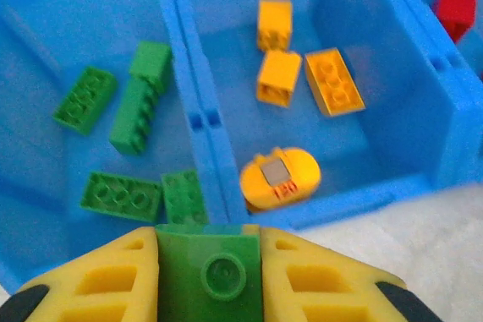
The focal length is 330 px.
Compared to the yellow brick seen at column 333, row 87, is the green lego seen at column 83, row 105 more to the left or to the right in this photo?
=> left
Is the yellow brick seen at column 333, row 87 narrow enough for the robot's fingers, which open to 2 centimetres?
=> no
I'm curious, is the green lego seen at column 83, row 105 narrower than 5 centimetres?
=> yes
